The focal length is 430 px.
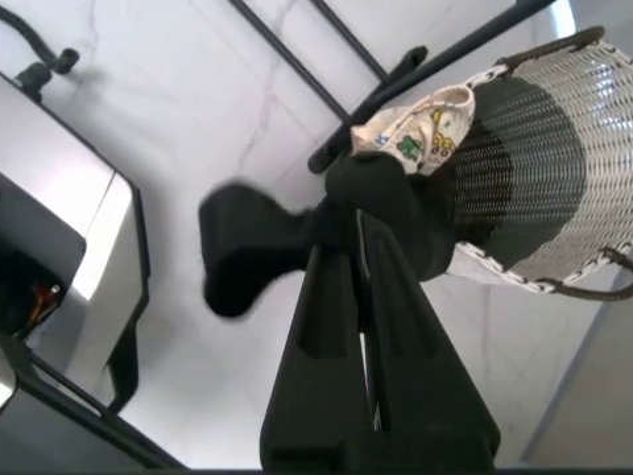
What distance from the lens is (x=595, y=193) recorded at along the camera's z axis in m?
0.77

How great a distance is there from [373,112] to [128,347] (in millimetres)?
678

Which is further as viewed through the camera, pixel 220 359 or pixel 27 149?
pixel 220 359

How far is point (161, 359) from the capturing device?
81.0cm

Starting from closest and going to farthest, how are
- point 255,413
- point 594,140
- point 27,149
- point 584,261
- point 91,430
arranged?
point 91,430 < point 27,149 < point 584,261 < point 594,140 < point 255,413

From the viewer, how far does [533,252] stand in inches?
28.56

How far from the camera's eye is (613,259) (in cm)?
59.0

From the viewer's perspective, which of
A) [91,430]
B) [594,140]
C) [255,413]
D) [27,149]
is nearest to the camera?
[91,430]

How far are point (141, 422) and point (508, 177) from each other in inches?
35.22

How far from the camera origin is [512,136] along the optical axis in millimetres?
866

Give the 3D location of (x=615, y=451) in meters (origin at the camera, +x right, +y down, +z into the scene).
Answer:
(0.696, 0.500, 0.980)

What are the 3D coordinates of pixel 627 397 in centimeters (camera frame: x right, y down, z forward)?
(76.7, 39.6, 104.1)

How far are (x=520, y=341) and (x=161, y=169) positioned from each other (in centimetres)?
97.4

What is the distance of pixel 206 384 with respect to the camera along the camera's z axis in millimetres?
839

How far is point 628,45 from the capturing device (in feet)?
3.68

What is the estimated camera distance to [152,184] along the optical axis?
802 millimetres

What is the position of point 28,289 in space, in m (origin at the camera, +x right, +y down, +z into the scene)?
(-0.358, 0.065, 0.522)

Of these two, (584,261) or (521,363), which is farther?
(521,363)

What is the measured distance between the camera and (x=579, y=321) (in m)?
1.21

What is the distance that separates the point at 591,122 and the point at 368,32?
0.51 m

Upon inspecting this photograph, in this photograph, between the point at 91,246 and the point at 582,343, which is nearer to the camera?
the point at 91,246

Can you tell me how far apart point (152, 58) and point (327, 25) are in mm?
383

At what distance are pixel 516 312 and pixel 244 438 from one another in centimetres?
74.9
